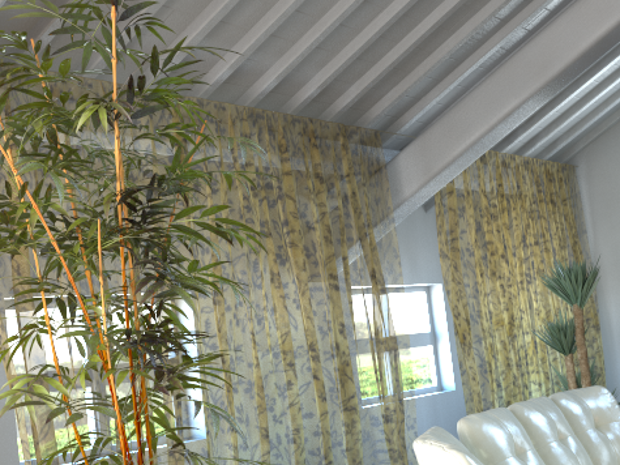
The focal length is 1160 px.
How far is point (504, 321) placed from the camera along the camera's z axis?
758 inches

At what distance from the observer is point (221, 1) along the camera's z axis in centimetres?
583

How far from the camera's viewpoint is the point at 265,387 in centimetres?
1055

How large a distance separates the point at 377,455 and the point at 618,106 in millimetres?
4250

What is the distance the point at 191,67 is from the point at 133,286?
2.56 meters

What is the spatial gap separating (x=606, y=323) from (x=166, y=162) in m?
4.24

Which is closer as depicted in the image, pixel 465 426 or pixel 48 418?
pixel 48 418

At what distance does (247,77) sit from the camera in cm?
669

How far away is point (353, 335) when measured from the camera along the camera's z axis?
463 inches

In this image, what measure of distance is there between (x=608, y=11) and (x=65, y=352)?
204 inches

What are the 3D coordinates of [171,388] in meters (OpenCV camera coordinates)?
(-0.47, 0.53, 3.98)

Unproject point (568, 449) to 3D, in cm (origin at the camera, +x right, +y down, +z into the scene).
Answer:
(111, 93, 493)

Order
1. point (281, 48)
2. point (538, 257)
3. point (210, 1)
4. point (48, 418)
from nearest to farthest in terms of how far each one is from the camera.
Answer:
point (48, 418)
point (210, 1)
point (281, 48)
point (538, 257)

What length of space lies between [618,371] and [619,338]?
297 millimetres

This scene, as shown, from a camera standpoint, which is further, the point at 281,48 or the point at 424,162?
the point at 424,162

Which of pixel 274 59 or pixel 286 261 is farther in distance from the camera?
pixel 286 261

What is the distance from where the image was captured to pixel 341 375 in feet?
43.5

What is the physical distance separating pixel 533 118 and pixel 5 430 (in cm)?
522

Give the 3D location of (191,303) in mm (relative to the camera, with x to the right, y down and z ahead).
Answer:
(-375, 225, 3673)

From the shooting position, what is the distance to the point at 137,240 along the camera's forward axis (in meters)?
4.03

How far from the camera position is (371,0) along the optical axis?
6.62 m

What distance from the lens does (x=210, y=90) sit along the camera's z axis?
6484 millimetres

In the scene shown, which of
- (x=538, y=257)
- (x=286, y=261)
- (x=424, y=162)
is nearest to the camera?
(x=424, y=162)
